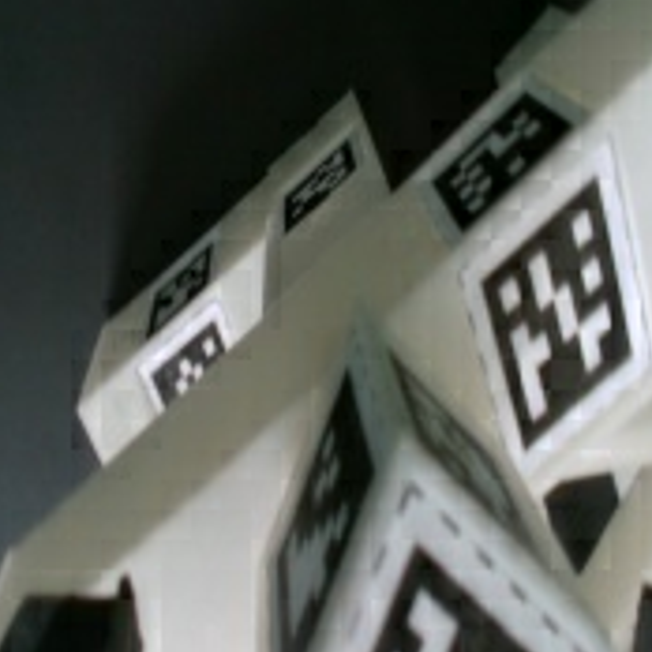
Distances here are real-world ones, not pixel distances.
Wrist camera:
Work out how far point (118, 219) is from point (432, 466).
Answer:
approx. 0.150 m
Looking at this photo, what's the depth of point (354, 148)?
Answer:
approx. 0.154 m
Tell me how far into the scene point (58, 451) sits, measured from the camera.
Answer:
approx. 0.201 m
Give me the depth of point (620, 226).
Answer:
approx. 0.093 m
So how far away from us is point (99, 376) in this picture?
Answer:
approx. 0.169 m
